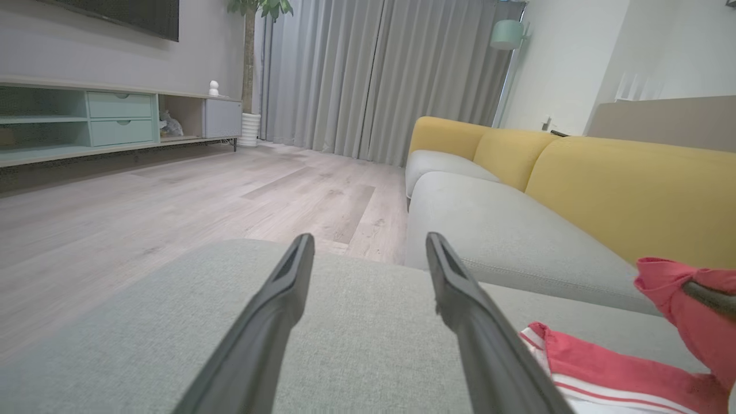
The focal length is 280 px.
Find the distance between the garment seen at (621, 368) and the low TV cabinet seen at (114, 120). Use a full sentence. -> The distance separating the garment seen at (621, 368) and the low TV cabinet seen at (114, 120) is roughly 220 centimetres.
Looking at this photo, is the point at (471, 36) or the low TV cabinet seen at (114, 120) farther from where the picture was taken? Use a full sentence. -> Between the point at (471, 36) and the low TV cabinet seen at (114, 120), the object deeper in the scene is the point at (471, 36).
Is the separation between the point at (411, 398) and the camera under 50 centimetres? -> yes
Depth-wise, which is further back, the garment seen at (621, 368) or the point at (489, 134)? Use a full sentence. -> Given the garment seen at (621, 368) and the point at (489, 134), the farther one from the lens is the point at (489, 134).
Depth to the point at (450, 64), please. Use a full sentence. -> From the viewpoint of this photo, the point at (450, 64) is 325 centimetres away.
